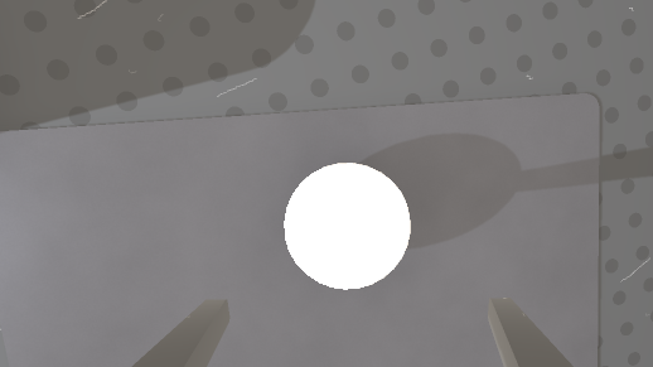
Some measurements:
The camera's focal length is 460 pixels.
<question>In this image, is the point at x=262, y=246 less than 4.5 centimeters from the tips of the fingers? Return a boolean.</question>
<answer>False</answer>
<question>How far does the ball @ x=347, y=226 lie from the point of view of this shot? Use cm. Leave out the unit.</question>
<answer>17.9</answer>
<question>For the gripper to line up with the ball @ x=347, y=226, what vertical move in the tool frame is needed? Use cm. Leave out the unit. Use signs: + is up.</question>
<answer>+1.4</answer>
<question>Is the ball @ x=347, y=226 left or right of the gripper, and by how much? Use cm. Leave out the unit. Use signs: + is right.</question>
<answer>-0.6</answer>
